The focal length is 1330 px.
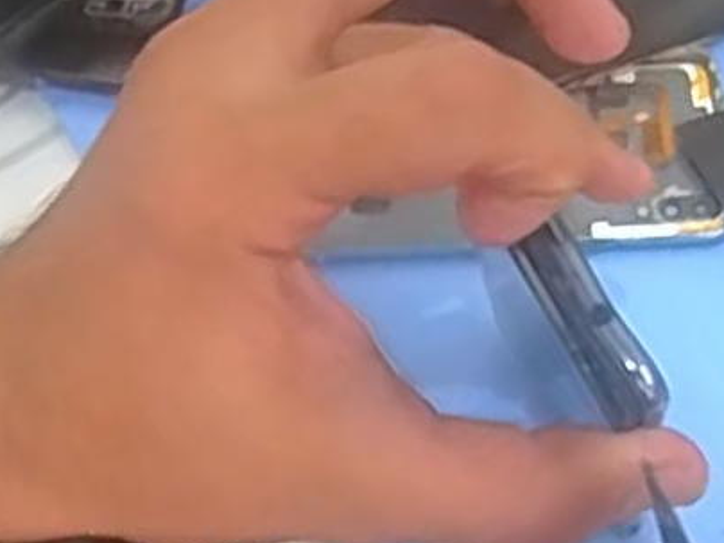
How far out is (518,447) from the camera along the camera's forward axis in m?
0.231

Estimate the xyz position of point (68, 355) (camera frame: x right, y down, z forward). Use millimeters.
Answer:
(-48, 14, 231)

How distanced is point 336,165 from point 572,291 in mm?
50

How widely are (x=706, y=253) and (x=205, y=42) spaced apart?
0.732 ft

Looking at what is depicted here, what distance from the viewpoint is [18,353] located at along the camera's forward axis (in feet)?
0.774

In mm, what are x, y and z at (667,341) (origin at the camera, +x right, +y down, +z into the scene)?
(91, 21, 390)

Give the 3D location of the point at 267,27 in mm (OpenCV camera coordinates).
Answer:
(-16, -41, 223)

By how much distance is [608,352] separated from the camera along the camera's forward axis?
0.226 meters

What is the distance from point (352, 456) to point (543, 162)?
0.060 meters

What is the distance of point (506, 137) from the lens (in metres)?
0.203

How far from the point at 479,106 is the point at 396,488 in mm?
68

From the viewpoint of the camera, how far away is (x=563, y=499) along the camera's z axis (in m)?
0.227

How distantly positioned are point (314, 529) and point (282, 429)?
0.020m

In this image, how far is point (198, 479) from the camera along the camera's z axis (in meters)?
0.234

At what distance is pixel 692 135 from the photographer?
0.419 metres

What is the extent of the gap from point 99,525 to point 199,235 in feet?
0.217

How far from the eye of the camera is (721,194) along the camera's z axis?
0.410m

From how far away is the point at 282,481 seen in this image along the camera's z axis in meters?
0.231
